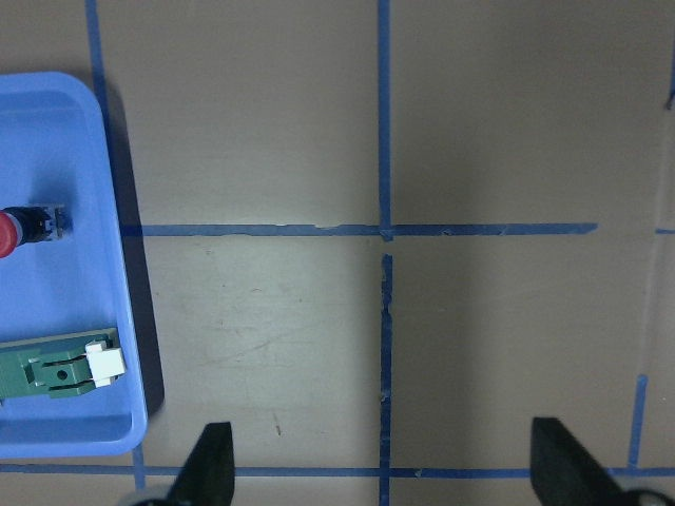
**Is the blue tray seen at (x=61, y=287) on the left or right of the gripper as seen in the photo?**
Left

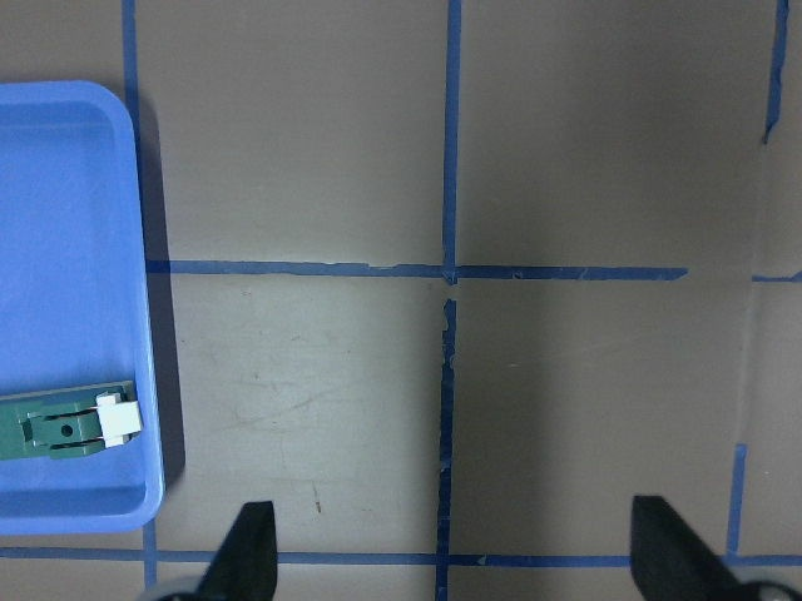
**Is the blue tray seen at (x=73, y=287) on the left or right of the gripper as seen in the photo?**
Left

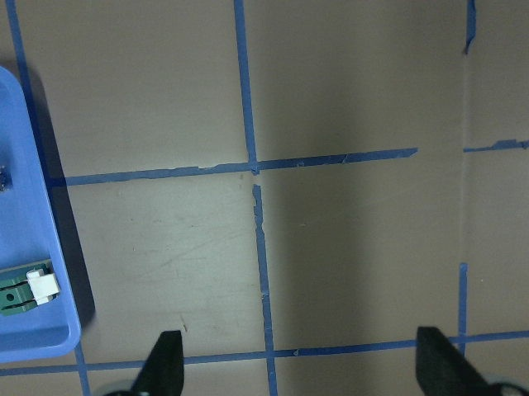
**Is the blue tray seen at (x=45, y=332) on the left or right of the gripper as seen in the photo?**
Left

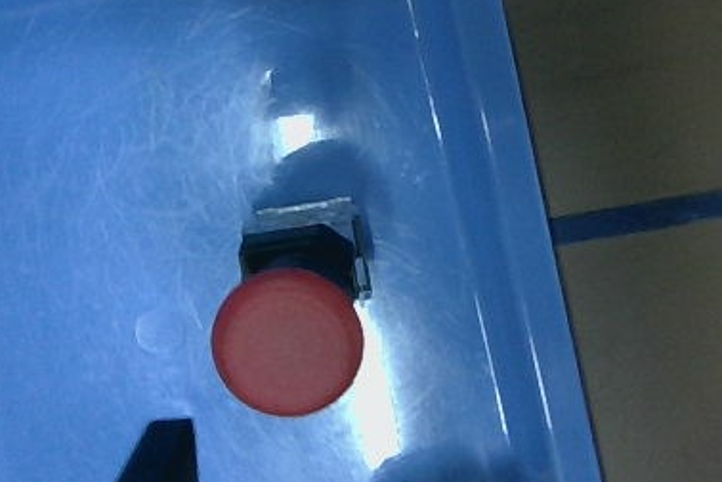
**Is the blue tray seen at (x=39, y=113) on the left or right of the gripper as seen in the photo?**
Left

